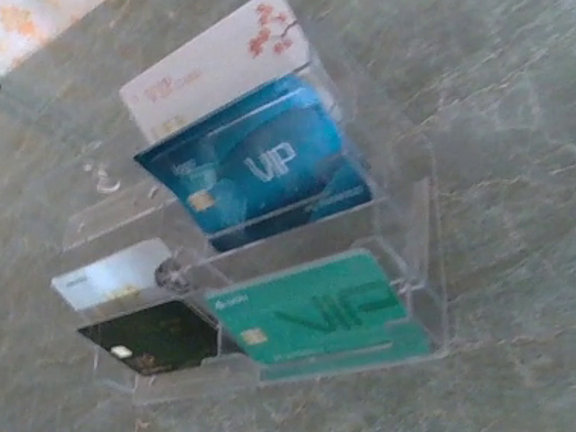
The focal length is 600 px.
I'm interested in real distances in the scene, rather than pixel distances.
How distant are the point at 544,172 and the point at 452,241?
4.5cm

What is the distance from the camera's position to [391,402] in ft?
0.80

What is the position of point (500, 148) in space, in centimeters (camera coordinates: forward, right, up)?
(26.4, 9.2, 2.9)

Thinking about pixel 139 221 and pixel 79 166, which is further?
pixel 79 166

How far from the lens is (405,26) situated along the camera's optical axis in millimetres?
335

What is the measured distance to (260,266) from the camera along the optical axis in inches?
10.10

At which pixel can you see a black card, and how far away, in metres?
(152,333), 0.301 metres

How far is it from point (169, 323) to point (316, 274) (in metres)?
0.10

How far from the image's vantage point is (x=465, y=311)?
0.791 ft

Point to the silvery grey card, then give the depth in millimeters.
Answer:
[114,273], 295 millimeters

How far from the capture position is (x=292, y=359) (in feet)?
0.88

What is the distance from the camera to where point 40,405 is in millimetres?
407

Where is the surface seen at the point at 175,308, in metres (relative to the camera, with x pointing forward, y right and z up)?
(0.280, -0.054, -0.044)

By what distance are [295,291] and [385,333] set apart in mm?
40

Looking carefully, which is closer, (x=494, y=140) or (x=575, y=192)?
(x=575, y=192)

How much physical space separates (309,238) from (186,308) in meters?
0.07

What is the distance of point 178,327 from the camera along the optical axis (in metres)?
0.29

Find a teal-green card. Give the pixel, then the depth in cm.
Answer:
[319, 323], 24.9 cm

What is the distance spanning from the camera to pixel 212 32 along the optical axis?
238 mm

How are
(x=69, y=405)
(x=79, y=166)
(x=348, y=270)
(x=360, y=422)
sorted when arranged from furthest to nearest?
(x=79, y=166)
(x=69, y=405)
(x=360, y=422)
(x=348, y=270)
